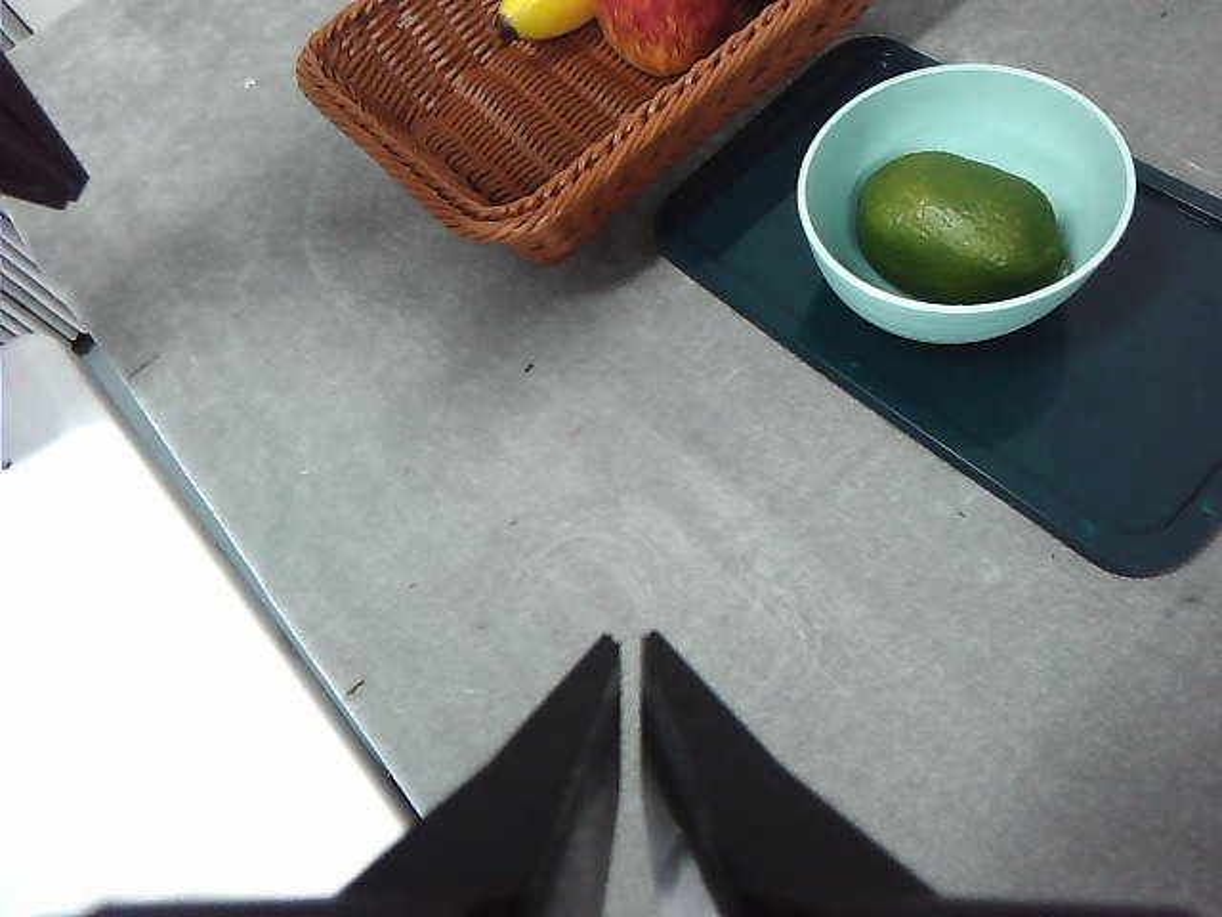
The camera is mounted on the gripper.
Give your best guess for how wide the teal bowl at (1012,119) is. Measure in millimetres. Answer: Best guess: 118 mm.
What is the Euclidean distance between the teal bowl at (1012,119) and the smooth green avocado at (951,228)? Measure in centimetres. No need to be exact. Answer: The distance is about 7 cm.
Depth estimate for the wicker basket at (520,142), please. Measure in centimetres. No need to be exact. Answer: It's roughly 45 cm from the lens.
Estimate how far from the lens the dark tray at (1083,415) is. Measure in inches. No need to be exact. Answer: 13 in.
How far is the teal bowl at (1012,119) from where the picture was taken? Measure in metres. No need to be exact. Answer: About 0.35 m from the camera.
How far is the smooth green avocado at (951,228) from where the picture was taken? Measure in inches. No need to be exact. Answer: Roughly 13 in from the viewpoint.
